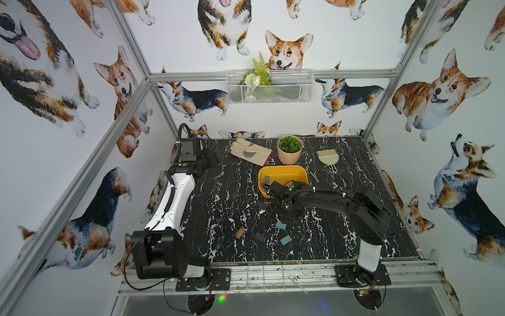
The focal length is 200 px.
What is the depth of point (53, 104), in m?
0.51
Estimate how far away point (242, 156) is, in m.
1.14
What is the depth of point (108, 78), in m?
0.71
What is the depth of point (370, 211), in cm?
52.8
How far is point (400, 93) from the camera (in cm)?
97.0
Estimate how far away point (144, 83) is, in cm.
90.5
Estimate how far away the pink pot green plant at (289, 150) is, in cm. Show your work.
Opposite edges: (277, 150), (301, 150)
Real span ≈ 12.8 cm
Apparent span = 301 − 277 = 24 px
Depth = focal length × real span / apparent span = 200 × 12.8 / 24 = 106.7 cm
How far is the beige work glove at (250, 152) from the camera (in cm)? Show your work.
Opposite edges: (232, 144), (268, 159)
Real span ≈ 24.4 cm
Apparent span = √((268 − 232)² + (159 − 144)²) = 39 px
Depth = focal length × real span / apparent span = 200 × 24.4 / 39 = 125.1 cm
